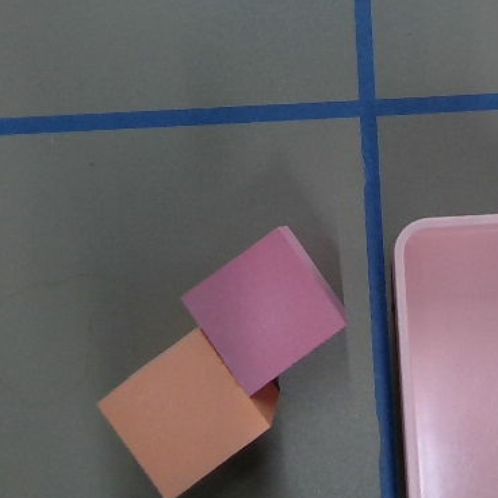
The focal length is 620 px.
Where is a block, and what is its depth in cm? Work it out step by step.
Pixel: (267, 307)
Edge pixels: (214, 346), (319, 273)
Apparent size = √((319 - 214)² + (346 - 273)²) = 128 px
Real size ≈ 6.2 cm
Depth = focal length · real size / apparent size = 620 · 6.2 / 128 = 30.0 cm
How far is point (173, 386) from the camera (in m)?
0.31
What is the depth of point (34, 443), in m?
0.38
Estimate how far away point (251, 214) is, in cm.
39.6
